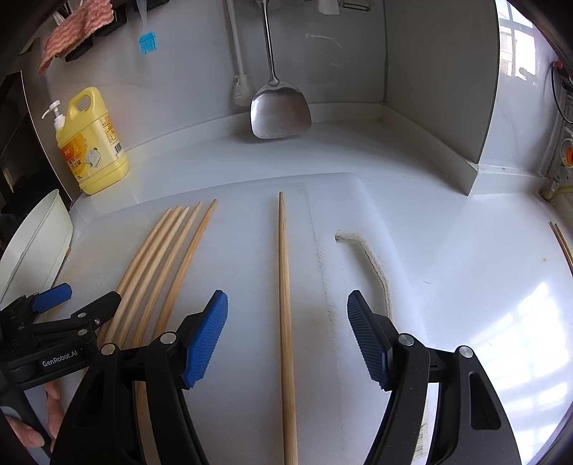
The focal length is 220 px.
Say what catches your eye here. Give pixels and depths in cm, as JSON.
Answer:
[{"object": "single chopstick", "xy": [284, 303], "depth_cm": 13.3}]

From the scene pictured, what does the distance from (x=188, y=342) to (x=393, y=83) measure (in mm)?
479

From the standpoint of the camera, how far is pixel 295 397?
9.6 cm

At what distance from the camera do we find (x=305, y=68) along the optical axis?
11.89 inches

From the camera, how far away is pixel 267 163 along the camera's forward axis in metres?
0.27

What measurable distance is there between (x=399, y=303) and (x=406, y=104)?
35.5 cm

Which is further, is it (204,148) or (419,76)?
(204,148)

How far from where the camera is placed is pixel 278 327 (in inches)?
4.91

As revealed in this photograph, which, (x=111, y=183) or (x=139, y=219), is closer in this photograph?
(x=139, y=219)

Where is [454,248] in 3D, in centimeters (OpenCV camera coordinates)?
(15.2, 0.3, 15.9)

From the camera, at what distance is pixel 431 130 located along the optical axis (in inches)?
9.83

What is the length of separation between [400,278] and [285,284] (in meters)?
0.08

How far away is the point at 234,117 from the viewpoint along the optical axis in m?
0.35

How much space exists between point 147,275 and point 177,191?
0.464 feet

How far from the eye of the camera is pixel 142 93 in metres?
0.28

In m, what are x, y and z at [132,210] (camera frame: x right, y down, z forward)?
(-0.201, -0.044, 0.231)

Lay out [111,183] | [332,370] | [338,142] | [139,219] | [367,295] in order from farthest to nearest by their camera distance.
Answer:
[111,183]
[338,142]
[139,219]
[367,295]
[332,370]

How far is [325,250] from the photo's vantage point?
0.16 m
